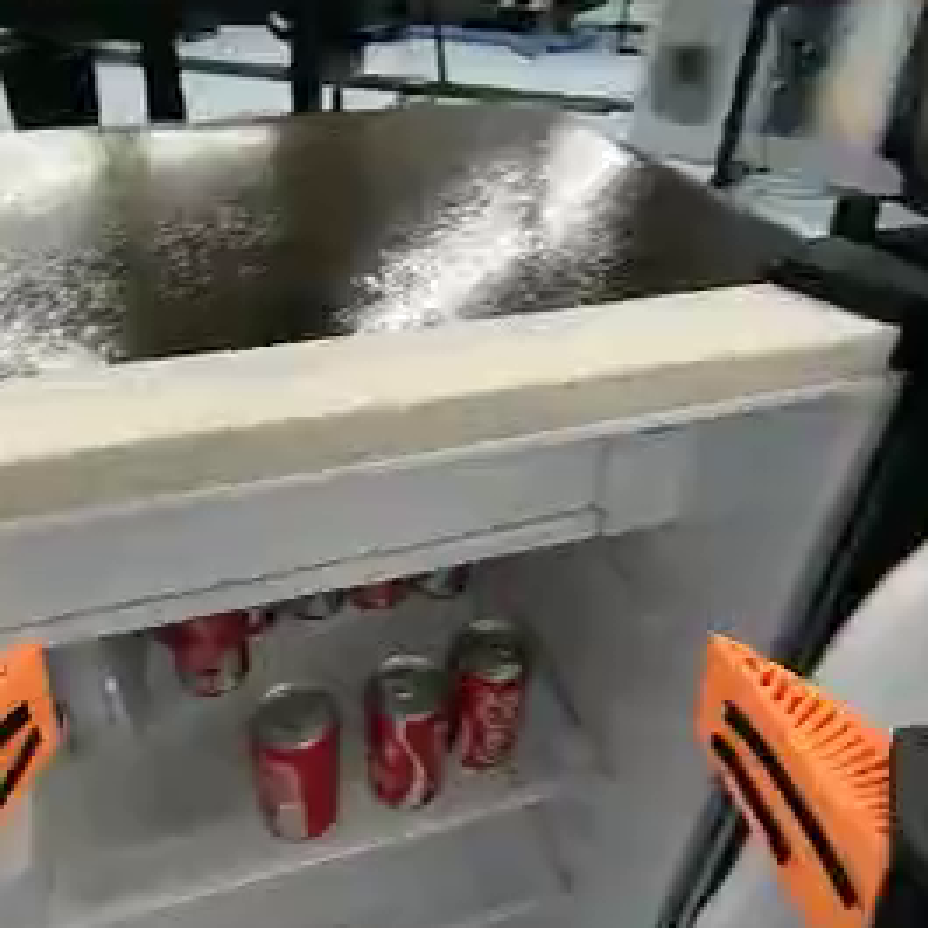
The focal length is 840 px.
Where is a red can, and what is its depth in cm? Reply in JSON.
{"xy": [407, 684], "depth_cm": 55.5}
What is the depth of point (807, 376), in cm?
31.8
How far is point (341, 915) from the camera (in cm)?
63.7
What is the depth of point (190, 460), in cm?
26.2
